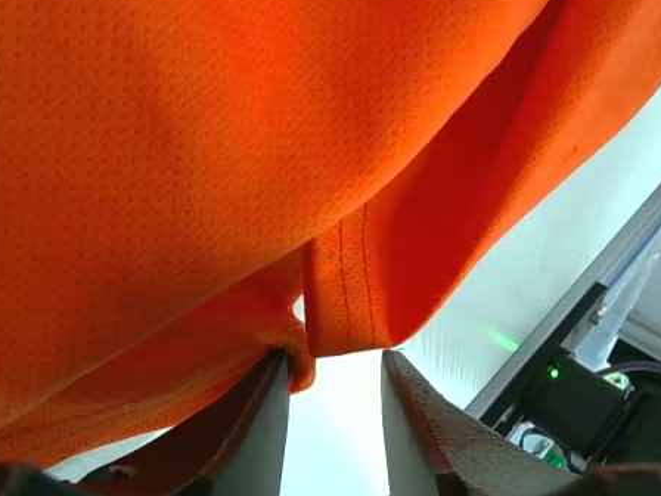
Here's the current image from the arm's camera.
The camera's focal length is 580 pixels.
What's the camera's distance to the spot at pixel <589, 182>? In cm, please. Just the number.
31.7
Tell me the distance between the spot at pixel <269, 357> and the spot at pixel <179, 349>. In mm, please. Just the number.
23
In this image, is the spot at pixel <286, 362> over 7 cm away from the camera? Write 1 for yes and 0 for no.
1
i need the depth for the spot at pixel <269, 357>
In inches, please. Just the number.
5.1
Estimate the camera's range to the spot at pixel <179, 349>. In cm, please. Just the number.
11.4
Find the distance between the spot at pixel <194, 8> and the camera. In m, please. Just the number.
0.073
